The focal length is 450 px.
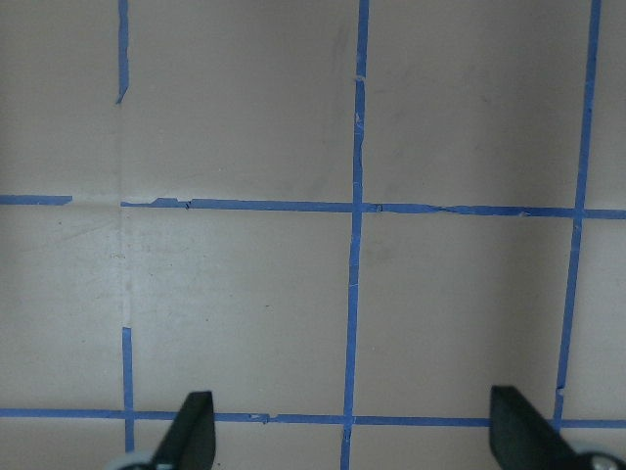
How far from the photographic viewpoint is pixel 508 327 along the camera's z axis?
0.505 metres

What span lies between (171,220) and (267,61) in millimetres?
195

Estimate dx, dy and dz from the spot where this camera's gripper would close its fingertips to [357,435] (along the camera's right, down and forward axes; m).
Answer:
(0.037, 0.171, 0.359)

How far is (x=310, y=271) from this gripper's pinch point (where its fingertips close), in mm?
337

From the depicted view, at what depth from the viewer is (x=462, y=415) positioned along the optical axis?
517 millimetres

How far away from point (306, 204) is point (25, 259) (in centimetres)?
31.1

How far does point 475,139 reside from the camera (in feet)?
1.573

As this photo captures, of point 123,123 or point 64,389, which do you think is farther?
point 64,389

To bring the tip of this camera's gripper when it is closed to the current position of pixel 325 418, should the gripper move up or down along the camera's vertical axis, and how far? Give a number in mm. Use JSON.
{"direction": "down", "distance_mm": 151}

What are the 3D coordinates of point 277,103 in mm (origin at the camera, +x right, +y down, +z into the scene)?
(-39, -137, 474)

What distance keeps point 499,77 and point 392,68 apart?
0.111m

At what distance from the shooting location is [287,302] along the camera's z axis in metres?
0.500

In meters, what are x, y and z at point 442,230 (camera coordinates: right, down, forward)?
(0.138, -0.005, 0.491)

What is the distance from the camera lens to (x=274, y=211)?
0.488m

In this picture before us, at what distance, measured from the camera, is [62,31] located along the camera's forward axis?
0.463 meters

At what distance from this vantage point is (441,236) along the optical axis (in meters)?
0.492

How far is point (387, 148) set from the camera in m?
0.480

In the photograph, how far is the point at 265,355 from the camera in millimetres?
507

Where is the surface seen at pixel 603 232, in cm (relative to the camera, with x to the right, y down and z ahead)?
(31.3, -0.3, 49.2)

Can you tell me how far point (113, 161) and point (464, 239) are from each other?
0.383m

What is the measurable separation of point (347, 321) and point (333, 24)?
313 mm

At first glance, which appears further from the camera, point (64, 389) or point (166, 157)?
point (64, 389)

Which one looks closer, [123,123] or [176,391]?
[123,123]

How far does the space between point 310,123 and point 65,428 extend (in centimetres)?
44.0

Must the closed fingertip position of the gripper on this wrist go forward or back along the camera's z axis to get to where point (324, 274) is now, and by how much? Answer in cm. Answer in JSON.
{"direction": "forward", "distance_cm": 33.6}
